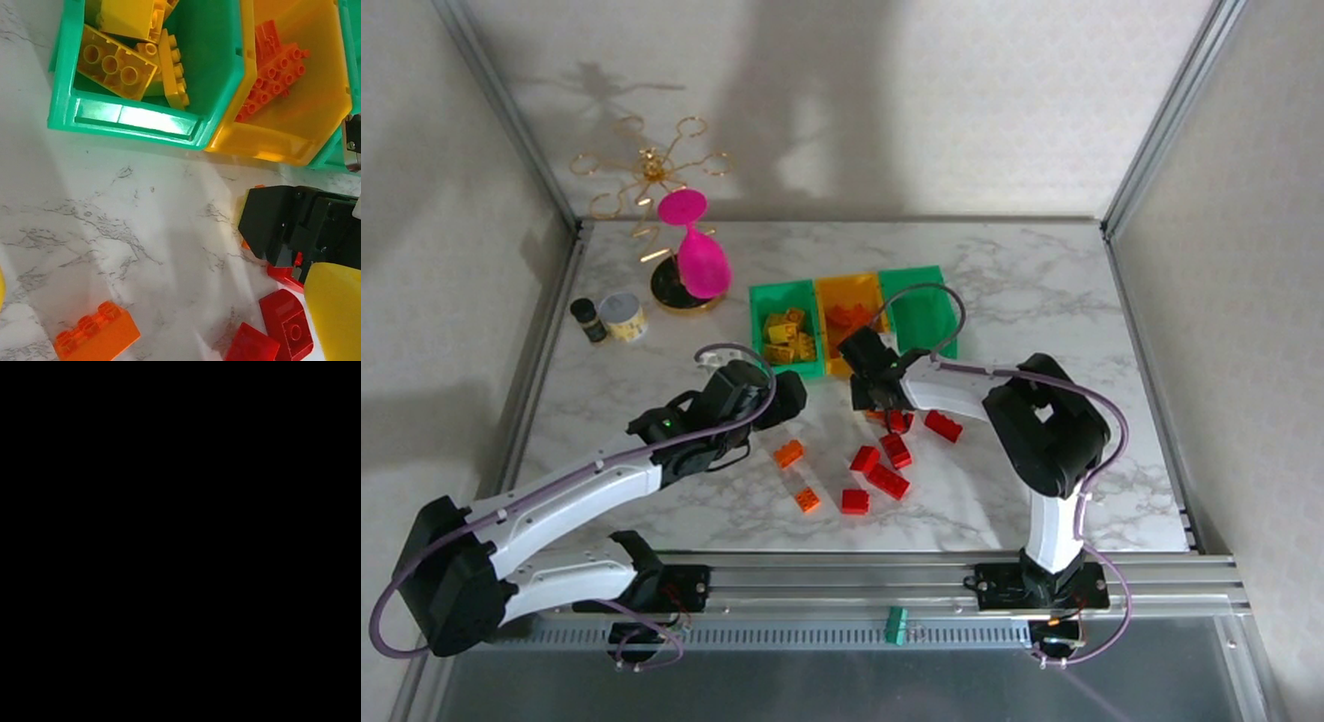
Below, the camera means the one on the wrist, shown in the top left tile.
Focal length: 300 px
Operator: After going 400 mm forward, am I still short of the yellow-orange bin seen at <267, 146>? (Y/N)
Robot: N
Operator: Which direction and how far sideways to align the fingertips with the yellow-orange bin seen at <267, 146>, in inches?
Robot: right 3.8 in
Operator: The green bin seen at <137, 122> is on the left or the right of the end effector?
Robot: left
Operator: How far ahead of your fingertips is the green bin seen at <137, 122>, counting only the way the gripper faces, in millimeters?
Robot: 134 mm
